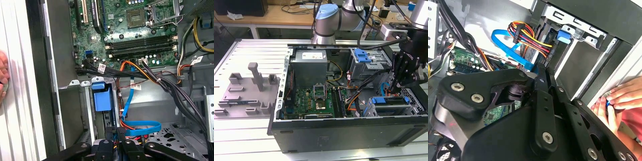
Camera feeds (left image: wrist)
- Is pixel [211, 124] or pixel [111, 8] the nearer one?
= pixel [211, 124]
- How far would I have to move to get from pixel [15, 98] to the blue carrier located at [102, 100] in a straight line in centimeters? Roughly is fine. Leave out the unit.
= 32
- How far back from the lens is pixel [12, 30] in centimeters? Roughly is fine. Leave out the unit.
= 37
- At what distance from the camera does the blue carrier located at [102, 100] appear in centimeters? Roughly is fine. Leave out the unit.
= 19
- What's nearer the camera in this picture, pixel [7, 92] or pixel [91, 58]?
= pixel [91, 58]
- Estimate depth: pixel [204, 11]. [centimeters] Roughly is fine. Leave out the unit.
= 26
